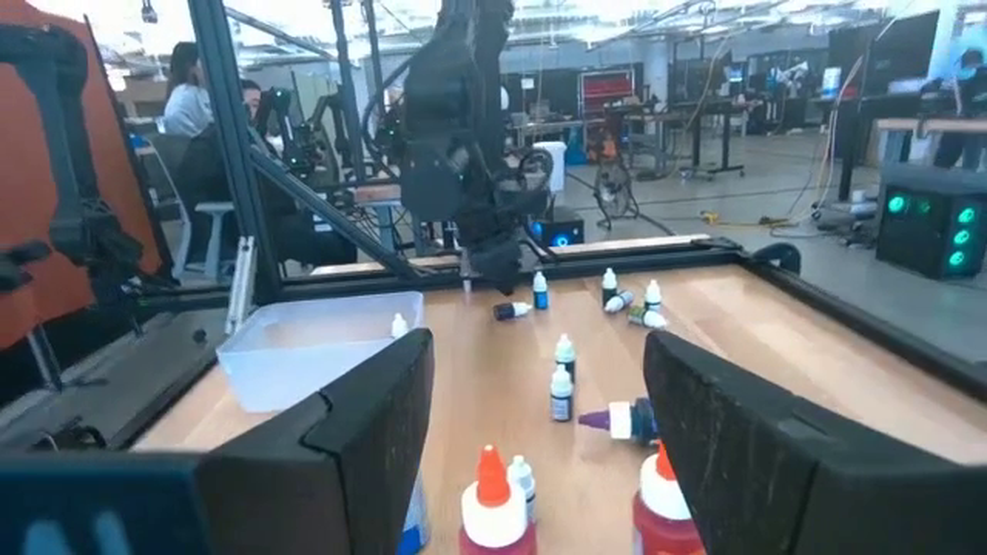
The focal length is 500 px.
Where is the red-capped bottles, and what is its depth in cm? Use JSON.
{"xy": [492, 492], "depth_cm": 20.5}
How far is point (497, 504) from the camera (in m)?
0.206
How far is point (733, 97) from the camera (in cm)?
453.3
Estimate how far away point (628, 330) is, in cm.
57.6
